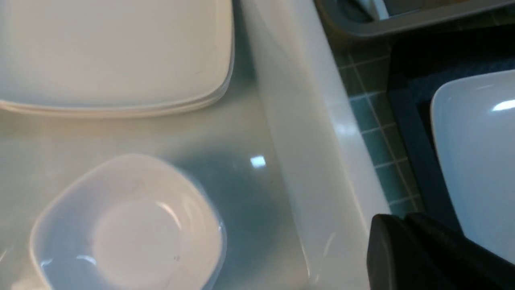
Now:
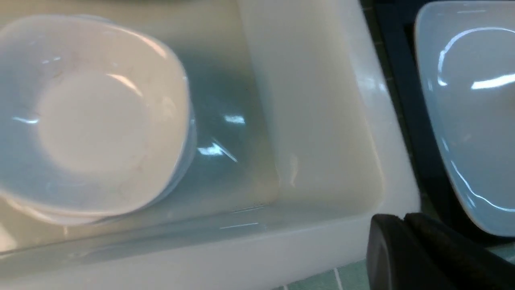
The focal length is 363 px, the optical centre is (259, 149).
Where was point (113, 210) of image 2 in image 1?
out of view
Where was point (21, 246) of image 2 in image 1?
out of view
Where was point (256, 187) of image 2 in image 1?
[286, 275]
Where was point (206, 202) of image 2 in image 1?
out of view
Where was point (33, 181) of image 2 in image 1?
out of view
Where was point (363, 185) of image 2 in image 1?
out of view
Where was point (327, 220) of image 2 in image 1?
out of view
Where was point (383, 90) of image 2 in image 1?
hidden
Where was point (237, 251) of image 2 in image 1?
out of view
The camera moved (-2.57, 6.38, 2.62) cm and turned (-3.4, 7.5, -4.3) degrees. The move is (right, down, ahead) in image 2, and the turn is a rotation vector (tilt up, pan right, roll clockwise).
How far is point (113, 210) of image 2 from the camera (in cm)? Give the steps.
Match in image 1: out of view, so can't triangulate
Depth ≈ 21.2 cm
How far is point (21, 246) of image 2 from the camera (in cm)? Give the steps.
Match in image 1: out of view, so can't triangulate
Depth ≈ 27.1 cm
